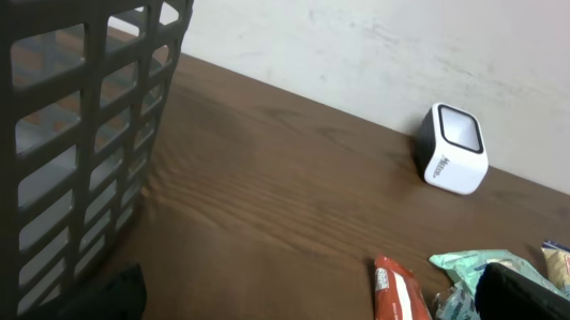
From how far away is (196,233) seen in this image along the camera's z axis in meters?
0.304

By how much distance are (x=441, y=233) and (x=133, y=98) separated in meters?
0.379

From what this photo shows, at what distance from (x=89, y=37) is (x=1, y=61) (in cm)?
3.0

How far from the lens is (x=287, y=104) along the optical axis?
0.560m

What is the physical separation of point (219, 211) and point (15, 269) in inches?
7.99

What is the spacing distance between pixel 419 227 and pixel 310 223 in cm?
14.5

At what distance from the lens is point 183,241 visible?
29.4 centimetres

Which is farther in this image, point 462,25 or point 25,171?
point 462,25

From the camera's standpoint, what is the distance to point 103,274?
0.250 meters

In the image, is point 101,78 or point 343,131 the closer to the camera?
point 101,78

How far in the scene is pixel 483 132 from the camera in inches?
23.26

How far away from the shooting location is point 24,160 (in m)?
0.110

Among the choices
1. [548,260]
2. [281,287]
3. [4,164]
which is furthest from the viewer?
[548,260]

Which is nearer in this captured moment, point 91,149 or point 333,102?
point 91,149

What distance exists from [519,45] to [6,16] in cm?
61.9

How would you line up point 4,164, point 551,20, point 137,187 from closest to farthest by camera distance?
point 4,164
point 137,187
point 551,20

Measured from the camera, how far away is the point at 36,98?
103 mm

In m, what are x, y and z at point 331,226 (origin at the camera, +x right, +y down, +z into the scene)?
(0.049, 0.070, 0.363)

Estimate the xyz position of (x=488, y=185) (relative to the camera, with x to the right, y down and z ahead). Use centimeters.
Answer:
(33.9, 4.3, 55.6)

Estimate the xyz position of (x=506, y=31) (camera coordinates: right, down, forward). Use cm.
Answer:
(33.6, -19.6, 50.2)

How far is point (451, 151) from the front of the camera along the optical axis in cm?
46.8

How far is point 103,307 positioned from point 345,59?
0.535m

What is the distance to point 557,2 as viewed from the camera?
47.3 centimetres
